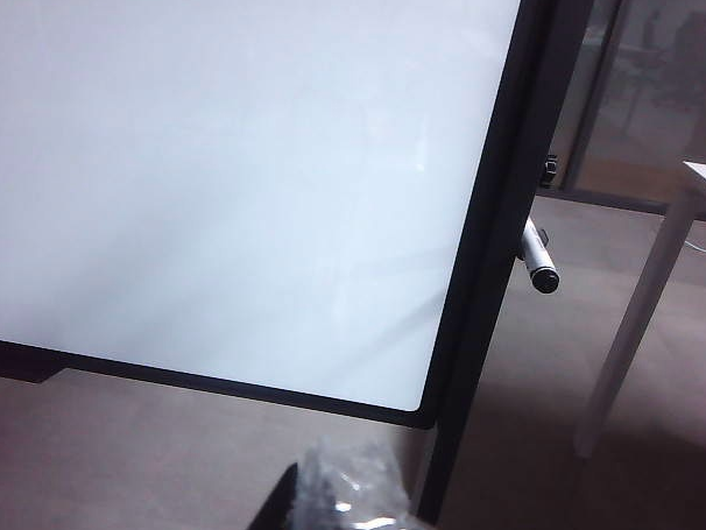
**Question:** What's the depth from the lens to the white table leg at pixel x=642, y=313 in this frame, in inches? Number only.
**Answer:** 46.6

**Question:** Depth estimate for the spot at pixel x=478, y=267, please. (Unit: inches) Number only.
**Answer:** 14.7

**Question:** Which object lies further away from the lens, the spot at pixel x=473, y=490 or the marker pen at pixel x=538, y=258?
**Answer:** spot at pixel x=473, y=490

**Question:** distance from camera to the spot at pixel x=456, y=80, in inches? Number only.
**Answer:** 13.0

